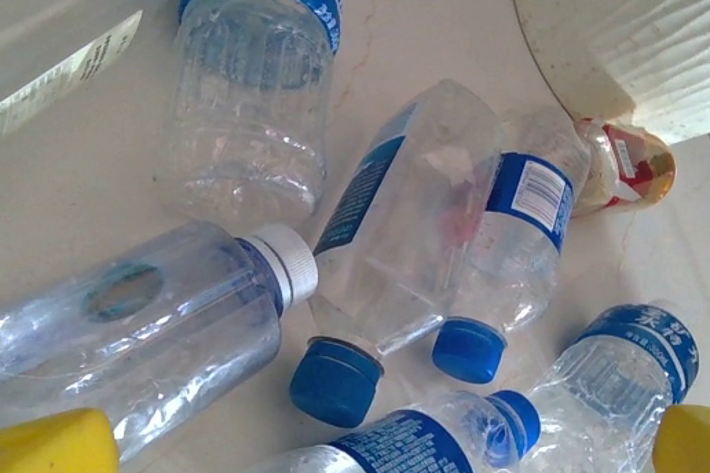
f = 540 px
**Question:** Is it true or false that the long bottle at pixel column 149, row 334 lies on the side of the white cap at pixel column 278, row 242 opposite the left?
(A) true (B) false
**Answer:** B

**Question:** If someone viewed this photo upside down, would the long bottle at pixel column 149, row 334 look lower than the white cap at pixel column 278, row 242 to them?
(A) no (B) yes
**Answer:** A

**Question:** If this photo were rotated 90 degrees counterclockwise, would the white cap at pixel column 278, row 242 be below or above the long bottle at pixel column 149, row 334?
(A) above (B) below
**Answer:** A

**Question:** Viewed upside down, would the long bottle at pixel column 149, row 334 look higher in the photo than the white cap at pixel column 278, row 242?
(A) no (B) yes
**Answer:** B

